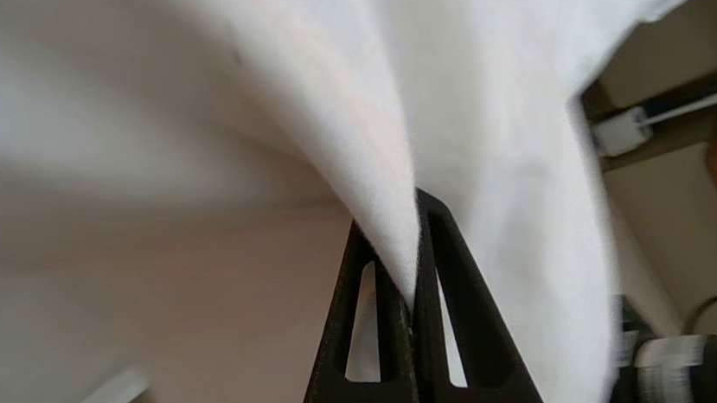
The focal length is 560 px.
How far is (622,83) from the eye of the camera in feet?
4.912

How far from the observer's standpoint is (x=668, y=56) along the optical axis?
1391 millimetres

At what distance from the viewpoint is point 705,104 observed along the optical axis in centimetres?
136.6

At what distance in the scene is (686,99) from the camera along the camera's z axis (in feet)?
4.571

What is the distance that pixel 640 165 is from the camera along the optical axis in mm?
1424

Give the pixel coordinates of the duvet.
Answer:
(141, 134)
